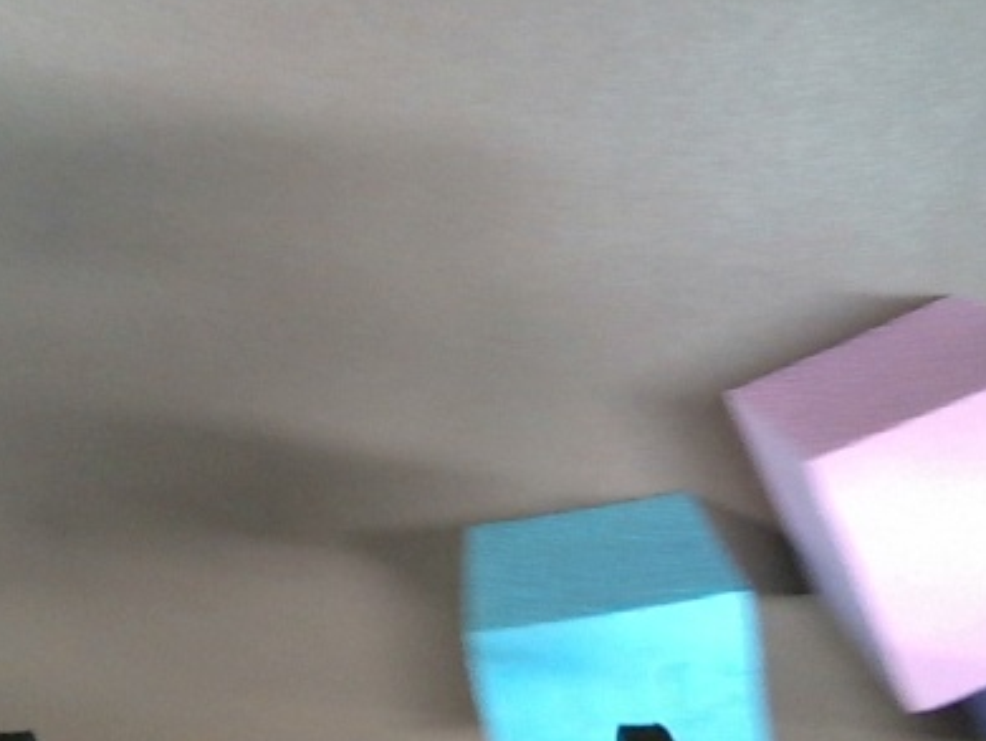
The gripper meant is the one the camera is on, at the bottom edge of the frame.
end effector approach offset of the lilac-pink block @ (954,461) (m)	0.036
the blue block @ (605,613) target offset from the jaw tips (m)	right by 0.057, up by 0.004 and forward by 0.049
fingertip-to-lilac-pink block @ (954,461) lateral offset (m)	right by 0.124
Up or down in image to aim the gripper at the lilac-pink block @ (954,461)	up
